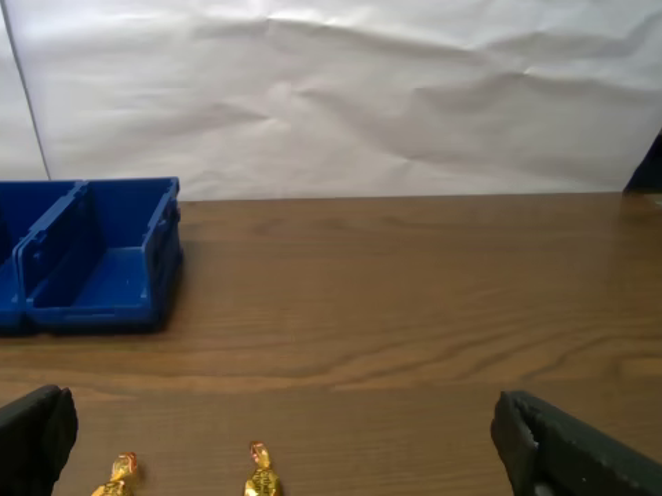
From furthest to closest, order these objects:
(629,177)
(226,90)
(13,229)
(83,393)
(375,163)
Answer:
(629,177) > (375,163) > (226,90) > (13,229) > (83,393)

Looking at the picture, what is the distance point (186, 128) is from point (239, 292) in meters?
0.250

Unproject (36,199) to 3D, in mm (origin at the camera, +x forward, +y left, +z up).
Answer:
(442, 306, 51)

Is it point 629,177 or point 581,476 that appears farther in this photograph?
point 629,177

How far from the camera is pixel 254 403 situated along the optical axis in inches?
12.16

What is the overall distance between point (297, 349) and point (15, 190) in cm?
33.7

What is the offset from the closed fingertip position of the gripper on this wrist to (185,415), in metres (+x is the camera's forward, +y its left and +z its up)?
(0.197, 0.089, -0.082)

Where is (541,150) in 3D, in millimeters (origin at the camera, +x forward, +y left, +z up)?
(632, -279, 130)

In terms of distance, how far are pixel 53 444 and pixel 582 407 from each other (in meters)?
0.339

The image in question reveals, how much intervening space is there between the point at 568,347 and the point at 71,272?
0.430 meters

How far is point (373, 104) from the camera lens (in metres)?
0.569

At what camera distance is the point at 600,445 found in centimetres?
7.5

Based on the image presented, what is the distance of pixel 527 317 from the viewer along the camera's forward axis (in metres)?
0.412

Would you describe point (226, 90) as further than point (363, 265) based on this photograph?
Yes

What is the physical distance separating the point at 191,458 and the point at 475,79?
0.523 m

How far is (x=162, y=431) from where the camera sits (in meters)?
0.282

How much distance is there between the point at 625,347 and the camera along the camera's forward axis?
384 mm

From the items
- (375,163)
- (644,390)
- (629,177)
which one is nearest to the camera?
(644,390)

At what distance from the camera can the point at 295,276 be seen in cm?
45.4

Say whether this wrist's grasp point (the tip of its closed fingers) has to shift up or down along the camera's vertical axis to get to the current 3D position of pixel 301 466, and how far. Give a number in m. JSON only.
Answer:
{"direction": "down", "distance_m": 0.100}

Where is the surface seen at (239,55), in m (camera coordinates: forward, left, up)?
(0.520, 0.107, 0.224)

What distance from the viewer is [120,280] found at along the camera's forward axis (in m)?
0.426

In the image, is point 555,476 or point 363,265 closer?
point 555,476

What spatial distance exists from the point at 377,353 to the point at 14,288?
0.346 meters

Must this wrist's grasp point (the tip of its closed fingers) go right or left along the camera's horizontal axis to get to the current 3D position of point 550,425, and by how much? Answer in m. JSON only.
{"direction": "right", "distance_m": 0.049}

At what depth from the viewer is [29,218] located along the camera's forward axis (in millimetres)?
449

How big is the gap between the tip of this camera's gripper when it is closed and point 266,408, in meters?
0.223
